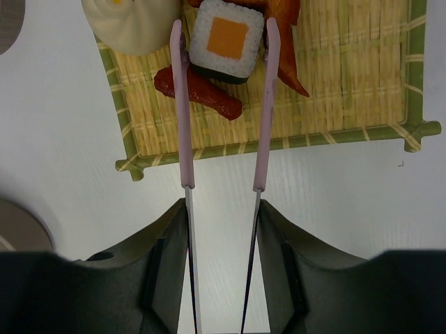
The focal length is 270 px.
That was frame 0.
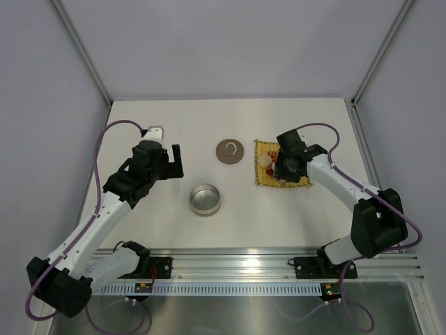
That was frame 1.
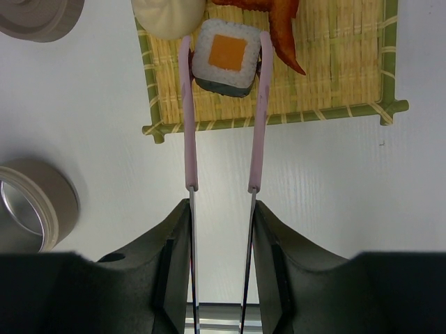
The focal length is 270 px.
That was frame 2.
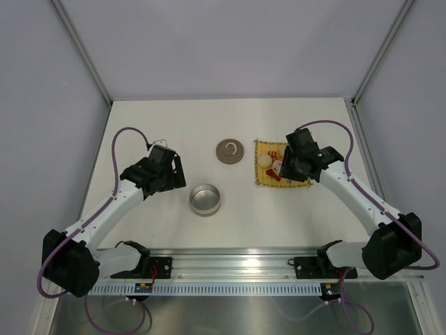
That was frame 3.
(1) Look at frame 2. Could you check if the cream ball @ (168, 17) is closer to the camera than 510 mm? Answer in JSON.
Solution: {"answer": true}
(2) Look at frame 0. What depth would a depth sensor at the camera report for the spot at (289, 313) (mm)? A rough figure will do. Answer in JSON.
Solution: {"answer_mm": 73}
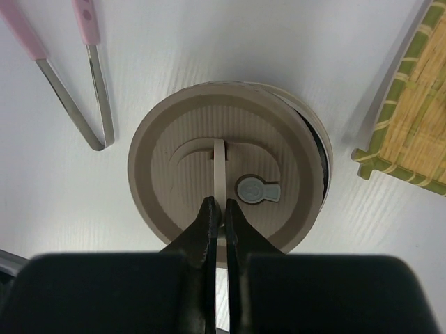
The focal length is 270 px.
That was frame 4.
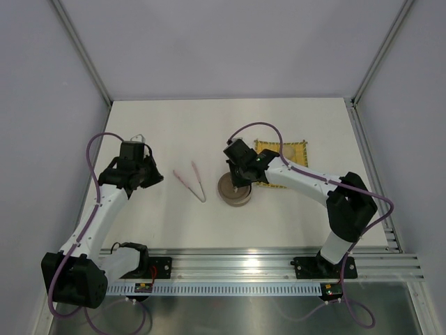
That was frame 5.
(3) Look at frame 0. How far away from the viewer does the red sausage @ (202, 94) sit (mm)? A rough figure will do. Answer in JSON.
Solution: {"answer_mm": 185}
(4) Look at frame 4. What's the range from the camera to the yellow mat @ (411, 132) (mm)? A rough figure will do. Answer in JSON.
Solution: {"answer_mm": 190}
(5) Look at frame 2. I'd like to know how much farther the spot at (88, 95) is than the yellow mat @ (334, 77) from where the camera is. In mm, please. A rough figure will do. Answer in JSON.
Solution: {"answer_mm": 61}
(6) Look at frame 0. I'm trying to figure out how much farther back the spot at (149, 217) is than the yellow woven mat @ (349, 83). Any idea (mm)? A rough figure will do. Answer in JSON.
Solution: {"answer_mm": 81}
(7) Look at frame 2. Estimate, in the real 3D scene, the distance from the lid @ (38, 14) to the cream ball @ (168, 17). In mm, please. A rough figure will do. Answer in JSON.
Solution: {"answer_mm": 142}
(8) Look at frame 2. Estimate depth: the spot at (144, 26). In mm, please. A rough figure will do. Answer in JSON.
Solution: {"answer_mm": 220}
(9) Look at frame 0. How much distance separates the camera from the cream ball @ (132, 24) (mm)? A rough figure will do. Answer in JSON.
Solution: {"answer_mm": 157}
